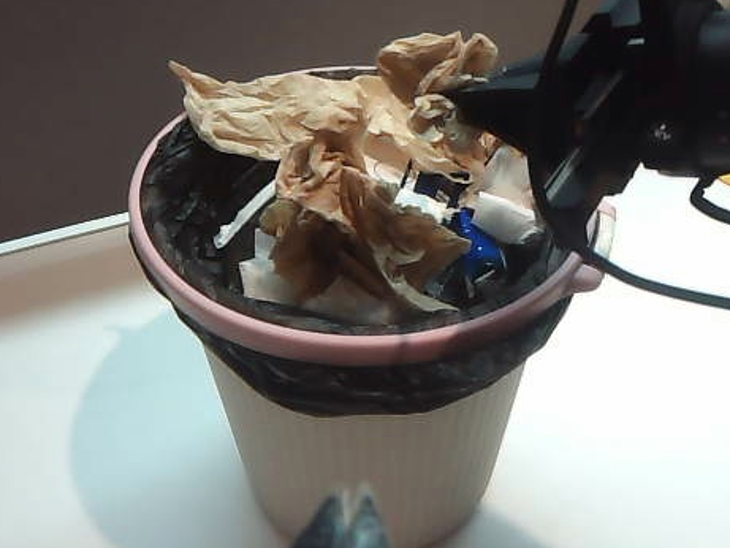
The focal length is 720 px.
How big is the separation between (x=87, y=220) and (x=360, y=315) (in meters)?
0.484

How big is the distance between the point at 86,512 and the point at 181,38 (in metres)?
0.398

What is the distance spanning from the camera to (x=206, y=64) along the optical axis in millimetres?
678

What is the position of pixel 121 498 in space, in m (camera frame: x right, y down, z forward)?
(-0.177, 0.163, 0.552)

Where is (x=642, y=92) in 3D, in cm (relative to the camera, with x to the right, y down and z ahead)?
(10.2, -6.7, 25.6)

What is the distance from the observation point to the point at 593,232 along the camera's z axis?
0.363 metres

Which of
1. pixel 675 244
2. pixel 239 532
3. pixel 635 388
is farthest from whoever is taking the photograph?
pixel 675 244

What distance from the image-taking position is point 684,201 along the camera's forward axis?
79.8 cm

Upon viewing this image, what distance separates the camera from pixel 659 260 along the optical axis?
72.6 centimetres

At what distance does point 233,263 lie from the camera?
39.4 centimetres

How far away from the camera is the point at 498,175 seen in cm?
41.8

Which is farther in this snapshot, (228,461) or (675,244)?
(675,244)

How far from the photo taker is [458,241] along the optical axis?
35.7 centimetres

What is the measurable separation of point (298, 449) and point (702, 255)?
1.696 feet

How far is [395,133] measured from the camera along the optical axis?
1.359ft

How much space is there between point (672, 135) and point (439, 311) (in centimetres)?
14.0

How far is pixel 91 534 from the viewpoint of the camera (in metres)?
0.532

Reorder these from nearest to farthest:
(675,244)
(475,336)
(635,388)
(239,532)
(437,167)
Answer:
(475,336) → (437,167) → (239,532) → (635,388) → (675,244)

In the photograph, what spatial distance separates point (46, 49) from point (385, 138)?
35.8cm

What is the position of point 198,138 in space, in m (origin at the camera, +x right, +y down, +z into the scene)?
(-0.095, -0.078, 0.416)

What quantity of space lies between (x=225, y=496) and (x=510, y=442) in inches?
8.70

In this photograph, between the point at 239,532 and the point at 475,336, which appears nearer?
the point at 475,336
